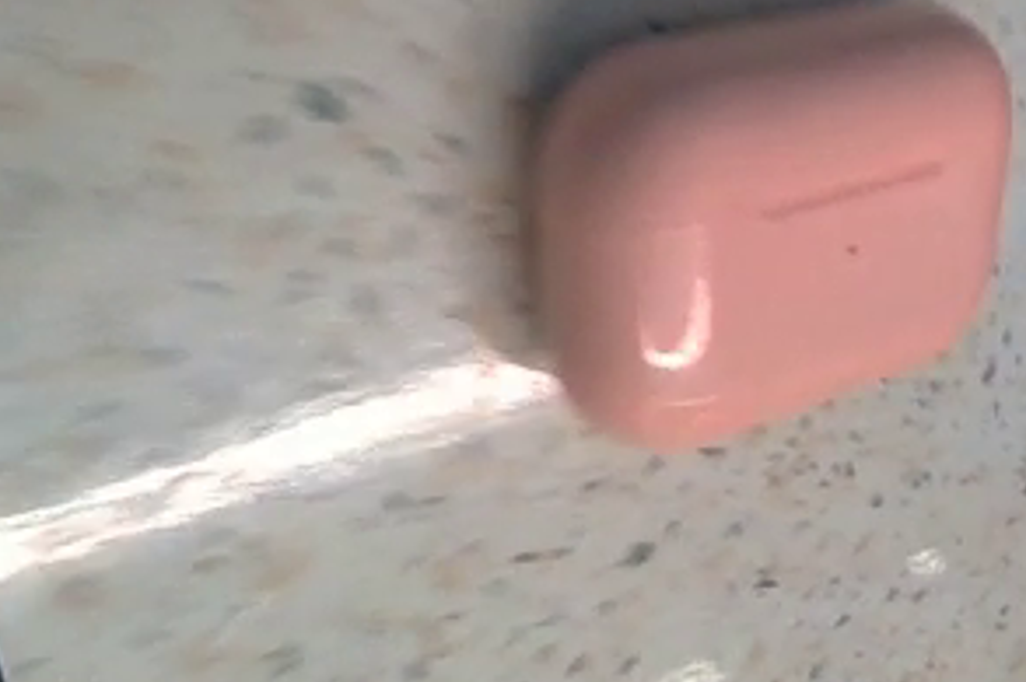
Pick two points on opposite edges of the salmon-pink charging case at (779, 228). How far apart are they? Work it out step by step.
Actual size: about 4.2 cm
Edges: (745, 23), (809, 402)
Size in pixels = sqrt((809 - 745)^2 + (402 - 23)^2) = 384 px
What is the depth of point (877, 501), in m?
0.194
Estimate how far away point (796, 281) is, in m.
0.141
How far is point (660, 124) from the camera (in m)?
0.130
